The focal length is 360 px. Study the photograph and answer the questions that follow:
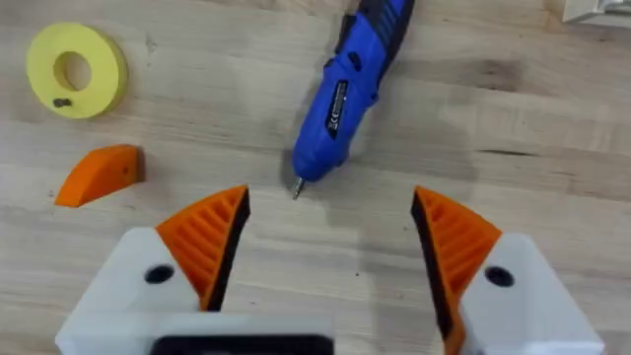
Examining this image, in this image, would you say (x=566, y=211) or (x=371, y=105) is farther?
(x=566, y=211)

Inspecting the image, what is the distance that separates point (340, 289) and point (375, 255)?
0.052m

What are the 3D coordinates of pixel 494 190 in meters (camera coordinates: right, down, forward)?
(0.177, 0.019, 0.365)

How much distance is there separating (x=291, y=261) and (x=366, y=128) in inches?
6.29

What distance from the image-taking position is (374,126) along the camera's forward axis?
1.173 ft

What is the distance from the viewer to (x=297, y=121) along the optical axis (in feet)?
1.177

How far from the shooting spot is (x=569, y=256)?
37.3 centimetres

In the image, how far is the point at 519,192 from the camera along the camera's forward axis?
364 millimetres

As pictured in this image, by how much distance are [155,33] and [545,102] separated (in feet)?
1.267

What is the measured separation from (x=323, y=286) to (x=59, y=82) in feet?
1.090

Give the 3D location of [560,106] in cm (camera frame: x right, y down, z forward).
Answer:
(23.3, -6.4, 34.9)

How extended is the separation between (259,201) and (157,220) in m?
0.114

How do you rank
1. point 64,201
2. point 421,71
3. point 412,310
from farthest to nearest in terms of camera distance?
point 412,310, point 421,71, point 64,201

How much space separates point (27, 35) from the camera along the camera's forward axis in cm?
35.4

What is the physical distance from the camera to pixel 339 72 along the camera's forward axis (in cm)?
31.2

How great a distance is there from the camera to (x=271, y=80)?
355 millimetres

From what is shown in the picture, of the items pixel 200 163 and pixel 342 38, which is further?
pixel 200 163

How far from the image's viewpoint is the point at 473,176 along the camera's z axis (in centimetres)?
36.3

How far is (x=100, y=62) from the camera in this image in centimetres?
34.3

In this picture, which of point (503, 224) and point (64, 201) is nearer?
point (64, 201)

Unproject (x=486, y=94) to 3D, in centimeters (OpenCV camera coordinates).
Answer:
(16.1, -7.6, 34.9)

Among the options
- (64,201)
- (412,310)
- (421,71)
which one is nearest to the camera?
(64,201)

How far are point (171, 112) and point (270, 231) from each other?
157 mm
